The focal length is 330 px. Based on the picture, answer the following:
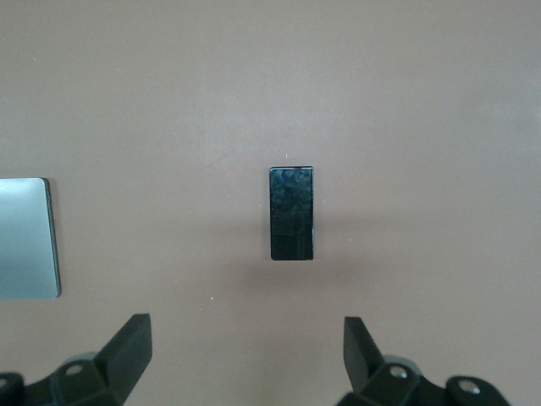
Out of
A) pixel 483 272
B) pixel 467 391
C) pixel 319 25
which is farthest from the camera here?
pixel 483 272

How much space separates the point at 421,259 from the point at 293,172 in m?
0.266

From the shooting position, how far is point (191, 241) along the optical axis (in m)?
0.563

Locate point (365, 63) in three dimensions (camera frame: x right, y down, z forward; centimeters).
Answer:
(15.2, -22.3, 52.5)

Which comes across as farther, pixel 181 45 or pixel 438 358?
pixel 438 358

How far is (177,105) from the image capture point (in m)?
0.539

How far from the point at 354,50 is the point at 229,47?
0.200m

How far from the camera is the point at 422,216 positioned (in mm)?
550

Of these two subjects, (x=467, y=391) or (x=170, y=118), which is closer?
(x=467, y=391)

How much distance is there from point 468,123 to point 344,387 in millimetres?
506

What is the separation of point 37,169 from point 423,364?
75.6 centimetres

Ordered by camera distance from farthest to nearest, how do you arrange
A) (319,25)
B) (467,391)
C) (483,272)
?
(483,272) > (319,25) > (467,391)

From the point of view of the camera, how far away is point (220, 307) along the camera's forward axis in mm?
576

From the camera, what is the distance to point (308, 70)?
1.732 feet

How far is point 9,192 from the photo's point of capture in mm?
552

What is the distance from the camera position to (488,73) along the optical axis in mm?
522

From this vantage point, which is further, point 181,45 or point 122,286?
point 122,286

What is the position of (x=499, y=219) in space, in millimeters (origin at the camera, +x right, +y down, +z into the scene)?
(388, 29, 547)

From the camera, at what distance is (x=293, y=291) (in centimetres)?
57.0

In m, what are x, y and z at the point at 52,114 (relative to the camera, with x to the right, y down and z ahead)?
(-0.364, -0.147, 0.545)

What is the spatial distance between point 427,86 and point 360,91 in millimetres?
110

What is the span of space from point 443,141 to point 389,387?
52.7 cm

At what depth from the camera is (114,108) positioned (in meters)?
0.542
